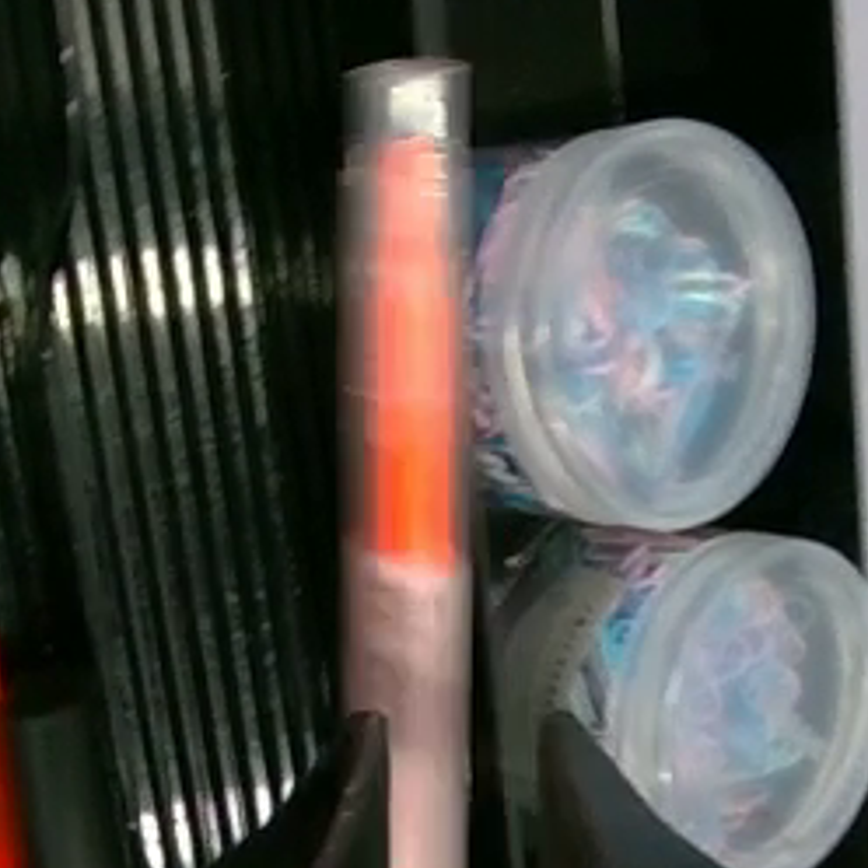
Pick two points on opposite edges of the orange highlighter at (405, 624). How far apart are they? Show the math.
Real size ≈ 1.7 cm
Edge pixels: (347, 625), (466, 624)
Size in pixels = √((466 − 347)² + (625 − 624)²) = 119 px
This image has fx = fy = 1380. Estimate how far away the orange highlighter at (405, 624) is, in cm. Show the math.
Distance = focal length × real size ÷ size in pixels = 1380 × 1.7 ÷ 119 = 19.7 cm
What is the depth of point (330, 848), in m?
0.108
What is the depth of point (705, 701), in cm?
22.8
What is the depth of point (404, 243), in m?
0.187
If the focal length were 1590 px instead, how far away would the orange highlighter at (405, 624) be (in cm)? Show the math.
Distance = focal length × real size ÷ size in pixels = 1590 × 1.7 ÷ 119 = 22.7 cm
